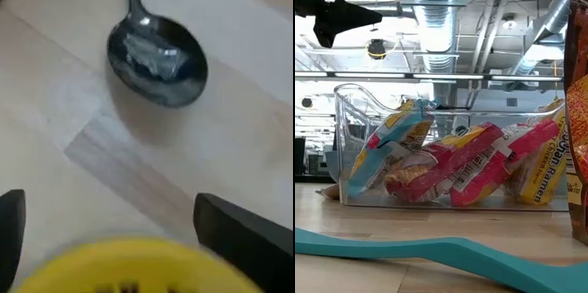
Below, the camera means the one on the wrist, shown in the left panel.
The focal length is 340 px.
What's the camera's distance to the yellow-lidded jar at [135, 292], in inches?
about 2.2 in
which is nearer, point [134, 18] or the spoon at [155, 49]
the spoon at [155, 49]
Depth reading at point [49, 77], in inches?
about 6.7 in
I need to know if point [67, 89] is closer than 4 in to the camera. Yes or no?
no
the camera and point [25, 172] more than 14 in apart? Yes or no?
no
